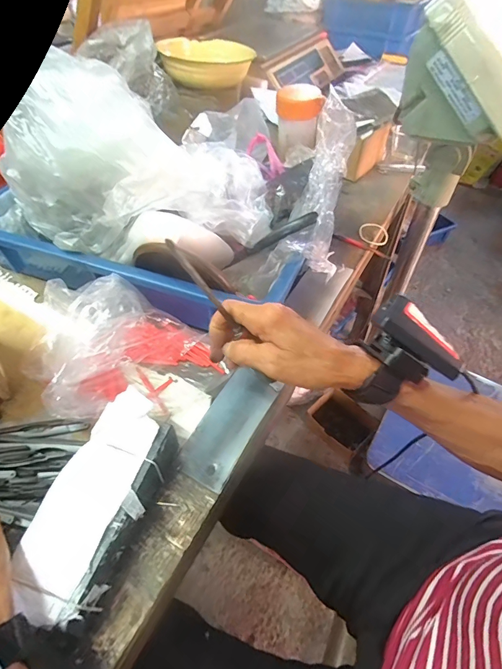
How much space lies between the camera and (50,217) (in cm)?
41.7

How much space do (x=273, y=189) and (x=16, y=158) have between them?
295 millimetres

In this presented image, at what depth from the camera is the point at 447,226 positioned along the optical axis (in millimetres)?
1600

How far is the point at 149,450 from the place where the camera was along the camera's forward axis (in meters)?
0.314

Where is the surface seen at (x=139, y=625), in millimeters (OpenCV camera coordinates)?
(-81, 210, 276)

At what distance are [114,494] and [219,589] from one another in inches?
26.38

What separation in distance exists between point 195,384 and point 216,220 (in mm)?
184

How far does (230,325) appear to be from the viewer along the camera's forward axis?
12.10 inches

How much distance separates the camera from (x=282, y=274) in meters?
0.408

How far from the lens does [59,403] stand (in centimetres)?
33.5

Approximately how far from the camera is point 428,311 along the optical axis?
1.324m

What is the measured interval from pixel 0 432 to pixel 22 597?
166mm

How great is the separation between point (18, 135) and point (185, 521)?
374 millimetres

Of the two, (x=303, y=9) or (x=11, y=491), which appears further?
(x=303, y=9)

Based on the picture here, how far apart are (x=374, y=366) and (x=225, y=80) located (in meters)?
0.725

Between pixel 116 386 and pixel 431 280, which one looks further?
pixel 431 280

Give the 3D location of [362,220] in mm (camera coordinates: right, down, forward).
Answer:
(177, -180, 606)

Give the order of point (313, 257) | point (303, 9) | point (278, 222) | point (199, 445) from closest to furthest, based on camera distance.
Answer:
point (199, 445) < point (313, 257) < point (278, 222) < point (303, 9)

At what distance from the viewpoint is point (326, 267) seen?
1.669 feet

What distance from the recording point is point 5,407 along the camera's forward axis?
0.386 meters

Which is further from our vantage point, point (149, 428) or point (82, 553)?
point (149, 428)

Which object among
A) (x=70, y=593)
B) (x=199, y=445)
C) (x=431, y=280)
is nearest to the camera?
(x=70, y=593)

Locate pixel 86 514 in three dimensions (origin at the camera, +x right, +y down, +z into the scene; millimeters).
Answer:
(-122, 133, 283)
